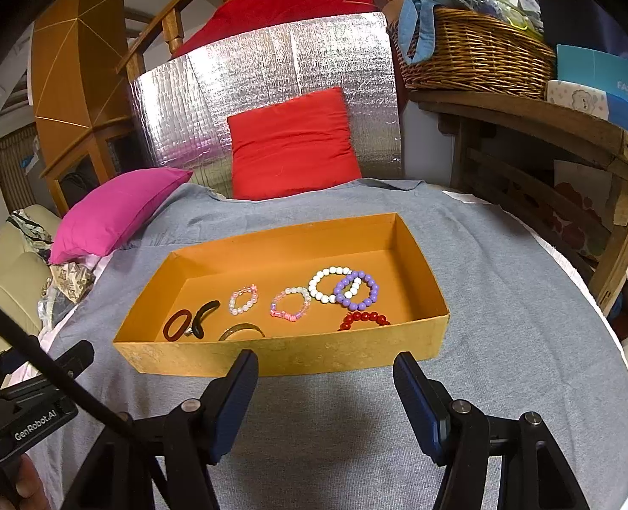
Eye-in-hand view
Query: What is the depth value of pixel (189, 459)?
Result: ~4.6 cm
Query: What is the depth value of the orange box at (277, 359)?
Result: ~22.0 cm
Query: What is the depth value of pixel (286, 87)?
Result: ~78.9 cm
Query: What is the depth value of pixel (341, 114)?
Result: ~78.5 cm
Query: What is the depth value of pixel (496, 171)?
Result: ~71.6 cm
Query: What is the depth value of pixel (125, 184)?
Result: ~55.3 cm
